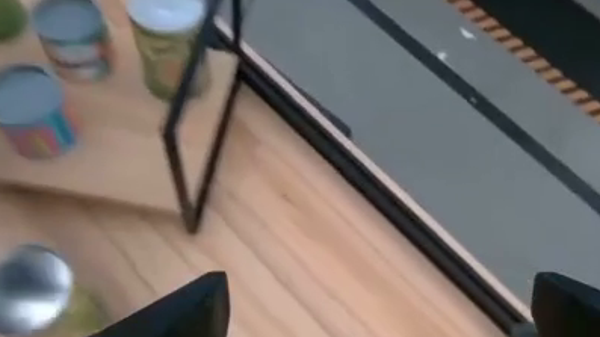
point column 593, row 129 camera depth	6 feet
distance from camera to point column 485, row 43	6 feet
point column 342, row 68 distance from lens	6 feet
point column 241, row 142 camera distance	2 feet
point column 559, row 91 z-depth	6 feet
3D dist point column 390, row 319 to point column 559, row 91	6 feet
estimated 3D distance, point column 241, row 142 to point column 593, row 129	5 feet
